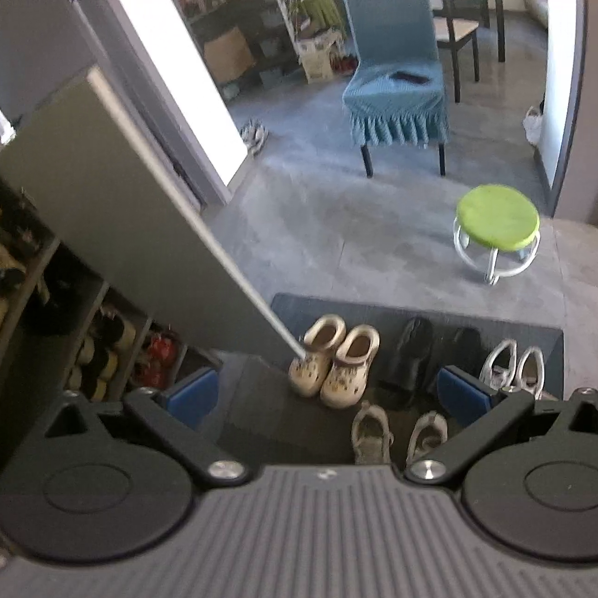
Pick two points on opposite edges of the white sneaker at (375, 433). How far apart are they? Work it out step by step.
Real size: about 10.7 cm
Endpoints: (351, 433), (391, 433)
Size in the image = 391 - 351 = 40 px
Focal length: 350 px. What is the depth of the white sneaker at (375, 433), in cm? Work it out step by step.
Distance from the camera = focal length * real size / size in the image = 350 * 10.7 / 40 = 93.6 cm
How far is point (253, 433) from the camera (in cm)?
97.0
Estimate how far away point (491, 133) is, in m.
1.474
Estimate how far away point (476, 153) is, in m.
1.413
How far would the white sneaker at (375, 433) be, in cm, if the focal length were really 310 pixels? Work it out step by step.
Distance from the camera = focal length * real size / size in the image = 310 * 10.7 / 40 = 82.9 cm
